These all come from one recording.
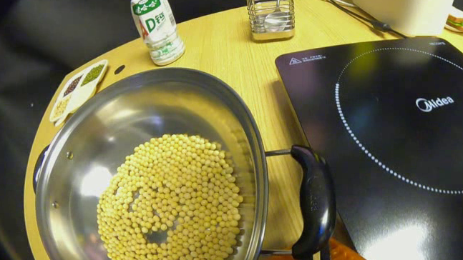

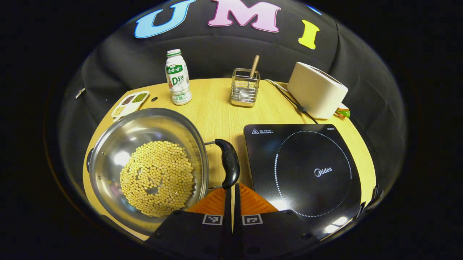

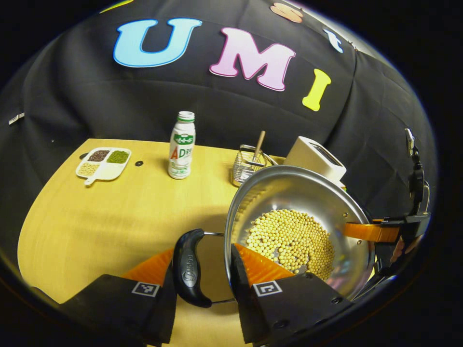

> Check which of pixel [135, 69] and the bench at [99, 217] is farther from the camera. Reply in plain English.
Pixel [135, 69] lies farther out.
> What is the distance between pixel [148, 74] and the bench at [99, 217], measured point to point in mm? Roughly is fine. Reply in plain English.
Somewhere around 572 millimeters.
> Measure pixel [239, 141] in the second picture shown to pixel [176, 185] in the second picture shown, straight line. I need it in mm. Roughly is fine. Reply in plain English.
Somewhere around 163 millimeters.
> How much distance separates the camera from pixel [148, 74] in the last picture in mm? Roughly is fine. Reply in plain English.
The camera is 406 millimeters from pixel [148, 74] in the last picture.
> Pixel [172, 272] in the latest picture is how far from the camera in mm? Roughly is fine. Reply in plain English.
It's 83 millimeters away.
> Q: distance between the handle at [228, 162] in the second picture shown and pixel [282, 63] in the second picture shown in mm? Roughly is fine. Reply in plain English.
636 millimeters
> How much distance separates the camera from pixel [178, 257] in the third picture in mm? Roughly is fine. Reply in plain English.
96 millimeters from the camera.
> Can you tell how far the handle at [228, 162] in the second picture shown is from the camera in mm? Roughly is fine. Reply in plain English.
Roughly 125 millimeters from the viewpoint.
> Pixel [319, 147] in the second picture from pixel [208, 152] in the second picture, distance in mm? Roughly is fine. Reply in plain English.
roughly 226 millimeters
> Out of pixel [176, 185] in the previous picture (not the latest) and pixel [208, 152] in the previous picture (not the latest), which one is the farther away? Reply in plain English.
Pixel [208, 152] in the previous picture (not the latest) lies farther out.
